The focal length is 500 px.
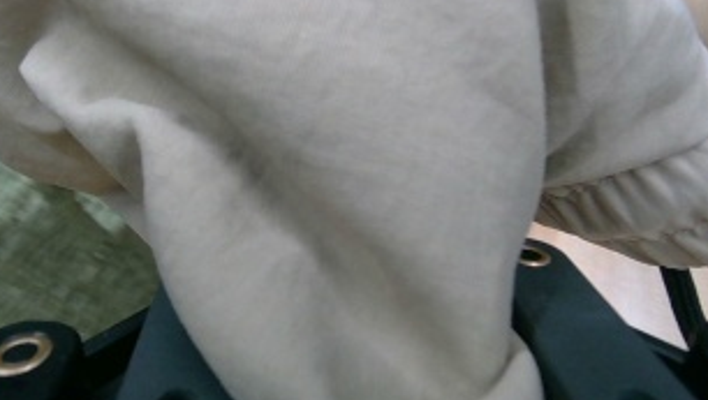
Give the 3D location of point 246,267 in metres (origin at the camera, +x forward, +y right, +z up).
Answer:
(0.062, -0.013, -0.008)

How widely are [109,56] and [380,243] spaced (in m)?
0.045

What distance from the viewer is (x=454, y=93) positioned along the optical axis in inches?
2.57

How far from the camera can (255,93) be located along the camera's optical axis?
0.061 m

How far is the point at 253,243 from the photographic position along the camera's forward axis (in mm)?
63

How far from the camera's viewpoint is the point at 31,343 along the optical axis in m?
0.065

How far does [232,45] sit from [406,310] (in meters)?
0.040

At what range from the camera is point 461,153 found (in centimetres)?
6.5

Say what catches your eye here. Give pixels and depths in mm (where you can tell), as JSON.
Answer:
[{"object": "beige garment", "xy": [315, 146], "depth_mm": 62}, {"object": "elastic cuff", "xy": [697, 202]}]

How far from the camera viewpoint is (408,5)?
0.064m

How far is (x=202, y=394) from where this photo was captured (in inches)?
2.29

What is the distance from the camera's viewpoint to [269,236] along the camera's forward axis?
6.4 cm

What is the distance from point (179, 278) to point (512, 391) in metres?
0.044

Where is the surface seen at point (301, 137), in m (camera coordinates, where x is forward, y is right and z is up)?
(0.062, -0.007, 0.008)

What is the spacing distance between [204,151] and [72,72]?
0.024m
